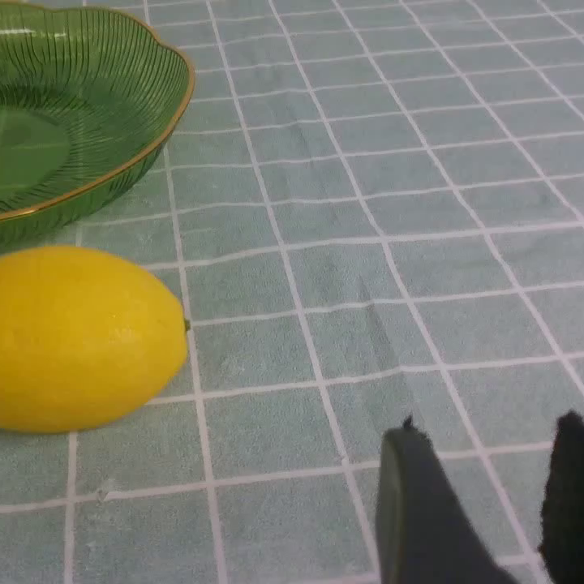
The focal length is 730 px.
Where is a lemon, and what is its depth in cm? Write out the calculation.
Pixel: (58, 335)
Opposite edges: (46, 246), (67, 430)
Span in the image = sqrt((67 - 46)^2 + (430 - 246)^2) = 185 px
True span ≈ 6.4 cm
Distance from the camera = focal length * true span / span in the image = 730 * 6.4 / 185 = 25.3 cm
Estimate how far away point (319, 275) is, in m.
0.328
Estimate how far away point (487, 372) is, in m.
0.282
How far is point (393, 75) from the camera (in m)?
0.467
